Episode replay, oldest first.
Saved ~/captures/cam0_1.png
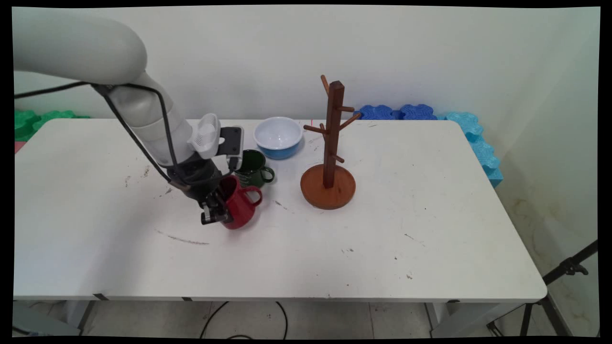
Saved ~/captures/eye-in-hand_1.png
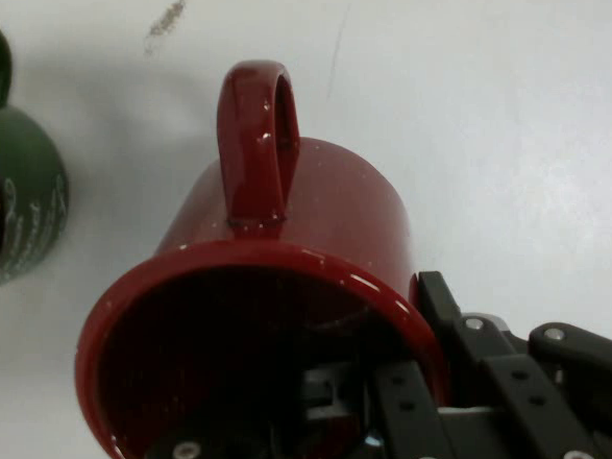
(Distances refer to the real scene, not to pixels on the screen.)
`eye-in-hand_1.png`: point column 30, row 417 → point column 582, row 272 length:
25.4 centimeters
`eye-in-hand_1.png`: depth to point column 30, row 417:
28.2 centimeters
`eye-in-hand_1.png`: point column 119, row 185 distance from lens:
26.9 centimeters
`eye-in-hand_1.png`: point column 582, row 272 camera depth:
28.3 centimeters
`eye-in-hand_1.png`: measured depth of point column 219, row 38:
26.4 centimeters
